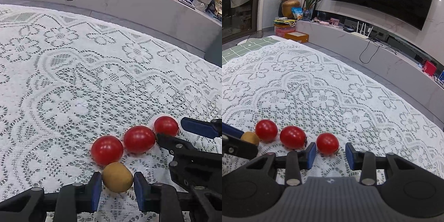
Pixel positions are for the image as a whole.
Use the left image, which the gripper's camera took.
The depth of the brown fruit at [117, 177] is 14.6 centimeters.
The estimated width of the brown fruit at [117, 177] is 2.7 centimeters.
